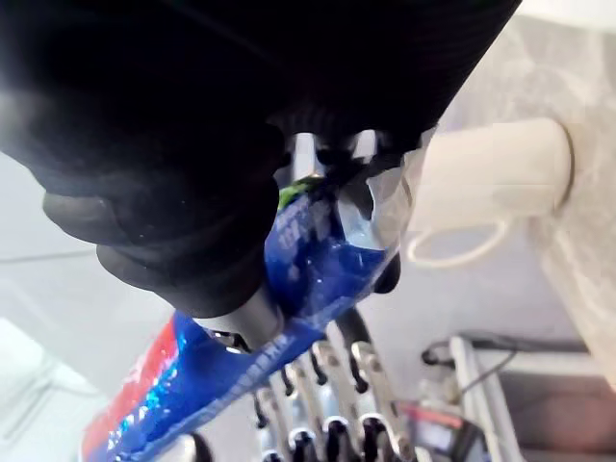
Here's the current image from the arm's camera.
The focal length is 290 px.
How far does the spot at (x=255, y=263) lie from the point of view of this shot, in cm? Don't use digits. seven centimetres
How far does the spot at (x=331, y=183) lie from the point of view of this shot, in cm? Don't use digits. nine centimetres
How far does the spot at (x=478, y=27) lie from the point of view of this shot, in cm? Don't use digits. five centimetres
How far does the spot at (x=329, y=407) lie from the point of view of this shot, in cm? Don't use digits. sixteen centimetres
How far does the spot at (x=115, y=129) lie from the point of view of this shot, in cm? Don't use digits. four centimetres
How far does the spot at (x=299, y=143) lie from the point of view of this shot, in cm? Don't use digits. eleven centimetres
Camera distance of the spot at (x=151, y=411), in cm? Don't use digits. eleven centimetres
